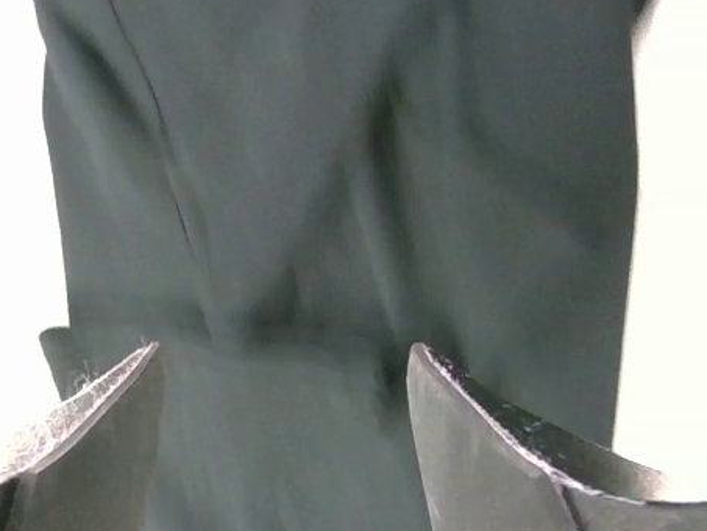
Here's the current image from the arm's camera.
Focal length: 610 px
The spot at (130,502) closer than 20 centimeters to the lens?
Yep.
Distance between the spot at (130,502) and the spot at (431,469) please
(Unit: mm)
About 61 millimeters.
